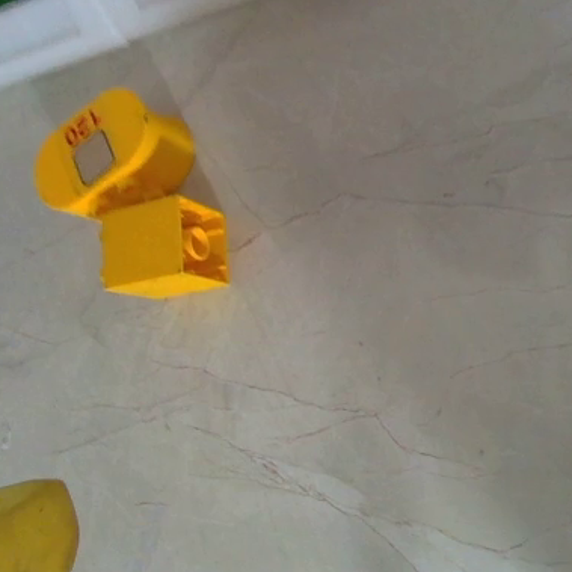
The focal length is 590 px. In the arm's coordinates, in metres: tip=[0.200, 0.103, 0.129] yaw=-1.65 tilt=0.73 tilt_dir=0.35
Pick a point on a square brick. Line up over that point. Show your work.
Square brick: at (162, 246)
Spot straight below the gripper: (490, 449)
Gap right in the image ≈ -0.113 m
Gap up in the image ≈ 0.075 m
Image right, in the arm's axes = (cos(yaw), sin(yaw)) = (cos(-1.65), sin(-1.65)) = (-0.079, -0.997)
Image up, in the arm's axes = (-sin(yaw), cos(yaw)) = (0.997, -0.079)
Move = gap right × image right + gap up × image up = -0.113 × (-0.079, -0.997) + 0.075 × (0.997, -0.079) = (0.084, 0.107) m
New position = tip + move = (0.200, 0.103) + (0.084, 0.107) = (0.284, 0.210) m
Length of the move = √(0.084² + 0.107²) = 0.136 m
Lined up before moving (within 0.02 m)? 0.136 ≥ 0.02, so no
